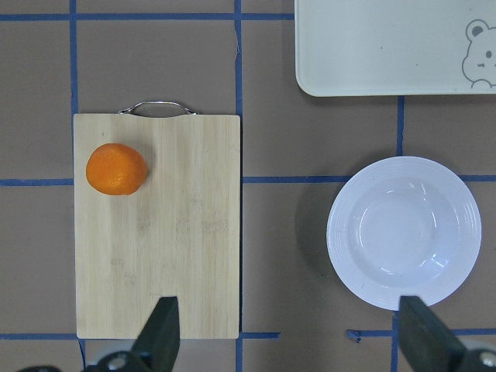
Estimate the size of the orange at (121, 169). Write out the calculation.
Actual size ≈ 7.6 cm
Opposite edges: (86, 169), (146, 169)
Size in pixels = 146 - 86 = 60 px
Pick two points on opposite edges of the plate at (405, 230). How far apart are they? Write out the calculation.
Actual size ≈ 22.1 cm
Opposite edges: (327, 233), (480, 233)
Size in pixels = 480 - 327 = 153 px
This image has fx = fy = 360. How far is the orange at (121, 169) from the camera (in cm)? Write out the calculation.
Distance = focal length × actual size / size in pixels = 360 × 7.6 / 60 = 45.6 cm
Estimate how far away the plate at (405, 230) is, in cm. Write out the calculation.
Distance = focal length × actual size / size in pixels = 360 × 22.1 / 153 = 52.0 cm
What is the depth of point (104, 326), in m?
0.54
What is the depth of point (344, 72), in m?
0.53
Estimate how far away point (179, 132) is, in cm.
52.4
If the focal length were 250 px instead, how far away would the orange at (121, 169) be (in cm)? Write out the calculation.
Distance = focal length × actual size / size in pixels = 250 × 7.6 / 60 = 31.7 cm
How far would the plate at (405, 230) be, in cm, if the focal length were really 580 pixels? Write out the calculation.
Distance = focal length × actual size / size in pixels = 580 × 22.1 / 153 = 83.8 cm
